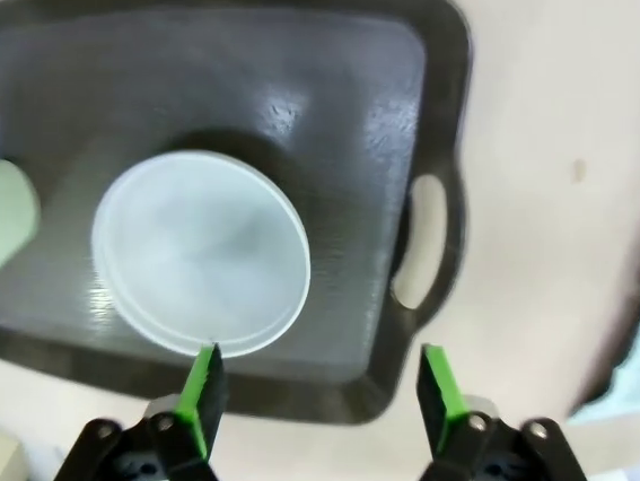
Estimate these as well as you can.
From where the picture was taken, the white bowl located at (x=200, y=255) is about twenty-four centimetres away.
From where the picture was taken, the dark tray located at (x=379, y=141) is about twenty-two centimetres away.
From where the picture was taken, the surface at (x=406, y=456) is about thirty-four centimetres away.
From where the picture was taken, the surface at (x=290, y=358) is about twenty-nine centimetres away.
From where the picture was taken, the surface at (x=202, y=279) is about twenty-four centimetres away.
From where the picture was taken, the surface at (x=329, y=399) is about twenty-nine centimetres away.
